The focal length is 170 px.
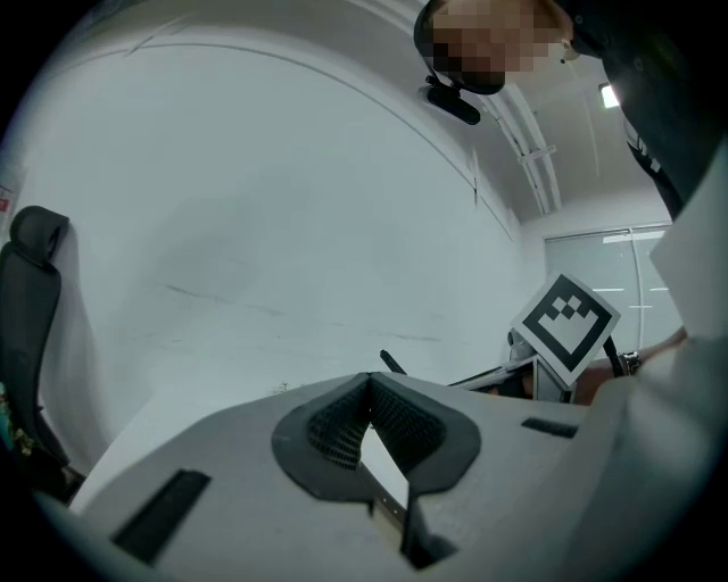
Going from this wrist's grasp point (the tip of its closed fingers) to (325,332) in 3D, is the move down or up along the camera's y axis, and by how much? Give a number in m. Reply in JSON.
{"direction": "down", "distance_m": 0.086}

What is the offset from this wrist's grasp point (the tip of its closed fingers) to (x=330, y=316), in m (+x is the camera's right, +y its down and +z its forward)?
(-0.122, 0.037, 0.417)

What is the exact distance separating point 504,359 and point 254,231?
2.091m

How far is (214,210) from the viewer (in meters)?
0.360

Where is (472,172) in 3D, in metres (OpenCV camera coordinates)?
(0.895, -0.981, 1.153)

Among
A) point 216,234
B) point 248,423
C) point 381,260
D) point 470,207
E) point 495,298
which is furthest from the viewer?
point 495,298

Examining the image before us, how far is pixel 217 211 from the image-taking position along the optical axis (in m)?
0.365

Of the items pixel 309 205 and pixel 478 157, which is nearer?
pixel 309 205

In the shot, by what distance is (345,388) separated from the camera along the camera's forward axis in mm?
88

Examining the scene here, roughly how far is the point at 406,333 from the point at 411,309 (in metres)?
0.101

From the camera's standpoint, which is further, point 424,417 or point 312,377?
point 312,377

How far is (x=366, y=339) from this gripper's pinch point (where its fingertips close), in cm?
49.6

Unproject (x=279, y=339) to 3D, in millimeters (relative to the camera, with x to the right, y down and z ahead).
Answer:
(-249, 147, 446)

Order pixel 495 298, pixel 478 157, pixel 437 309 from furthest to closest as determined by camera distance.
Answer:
pixel 478 157 > pixel 495 298 > pixel 437 309

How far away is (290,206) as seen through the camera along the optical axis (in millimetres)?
472

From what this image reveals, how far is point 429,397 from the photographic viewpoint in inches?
2.90

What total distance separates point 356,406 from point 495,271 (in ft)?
5.077

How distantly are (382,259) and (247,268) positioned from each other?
1.474ft

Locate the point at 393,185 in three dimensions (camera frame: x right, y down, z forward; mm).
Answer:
(115, -447, 682)

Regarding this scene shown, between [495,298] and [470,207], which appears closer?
[470,207]

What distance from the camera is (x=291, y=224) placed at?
474mm

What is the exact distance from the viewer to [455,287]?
877 mm

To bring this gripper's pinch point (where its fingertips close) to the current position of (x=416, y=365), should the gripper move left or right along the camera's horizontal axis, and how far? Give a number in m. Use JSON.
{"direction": "right", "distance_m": 0.215}

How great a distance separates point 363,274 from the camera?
592 mm

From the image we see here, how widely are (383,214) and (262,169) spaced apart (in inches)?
18.10

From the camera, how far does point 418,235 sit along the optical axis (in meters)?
0.740

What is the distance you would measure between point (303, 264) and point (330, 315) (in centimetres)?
17.8
